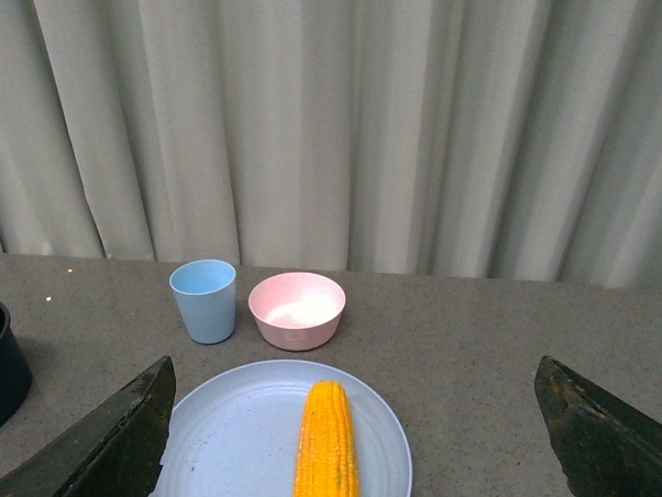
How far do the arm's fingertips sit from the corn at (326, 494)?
25.7cm
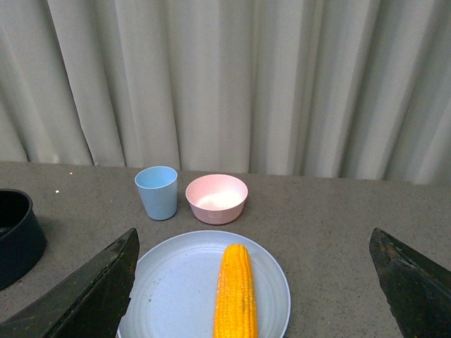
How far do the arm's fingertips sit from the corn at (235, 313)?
25.9cm
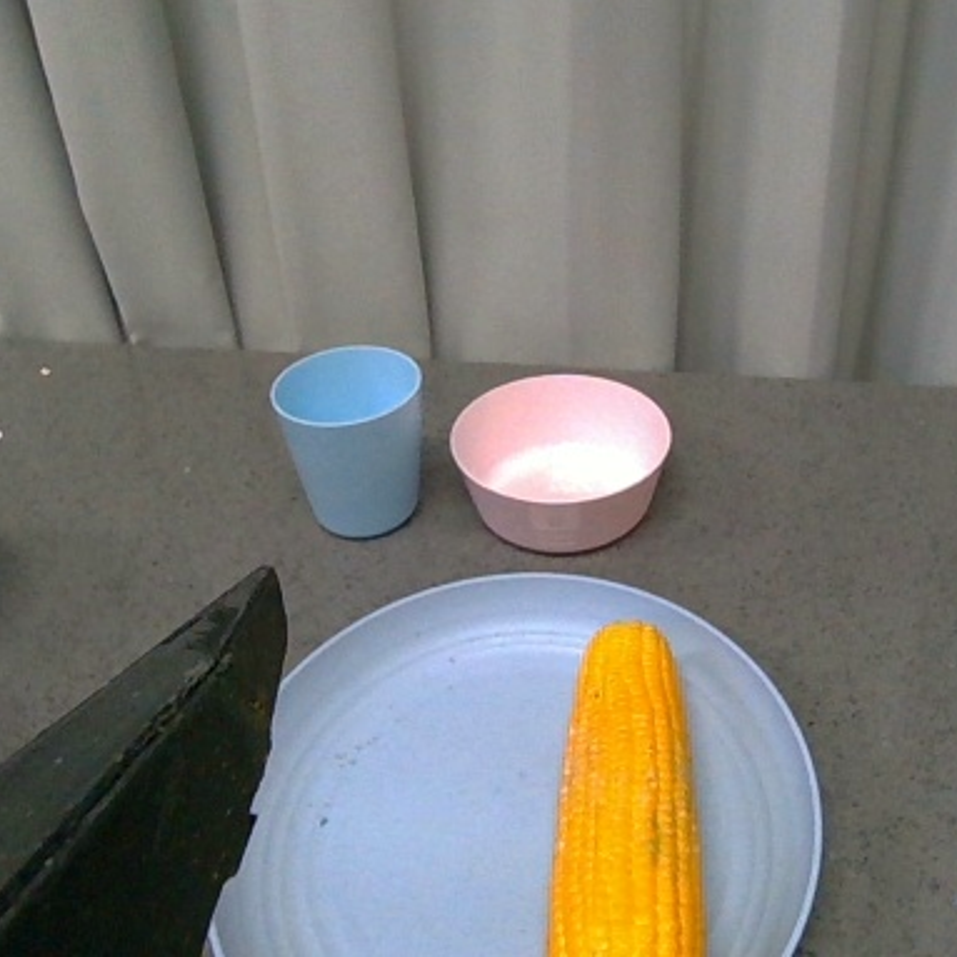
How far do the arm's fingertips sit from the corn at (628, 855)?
26.2cm
